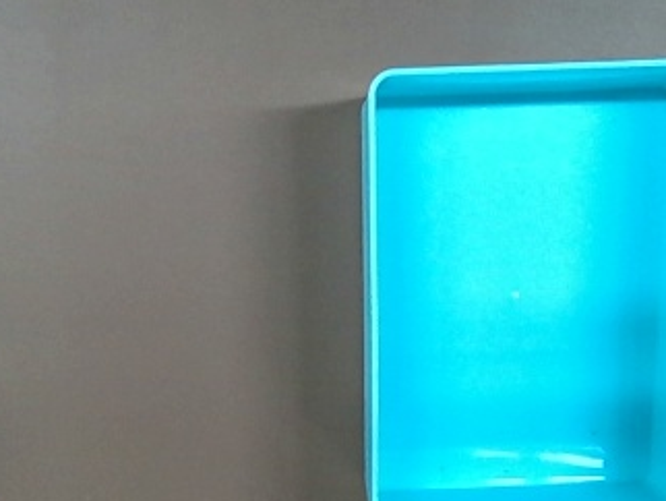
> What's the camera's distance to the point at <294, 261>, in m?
The camera is 0.59 meters from the point at <294, 261>.
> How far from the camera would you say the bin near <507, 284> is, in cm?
Roughly 60 centimeters.
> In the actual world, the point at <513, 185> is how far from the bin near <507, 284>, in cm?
Approximately 7 centimeters.
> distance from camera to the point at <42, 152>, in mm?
I'd say 559 millimeters.
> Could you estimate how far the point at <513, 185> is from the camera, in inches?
The depth is 23 inches.
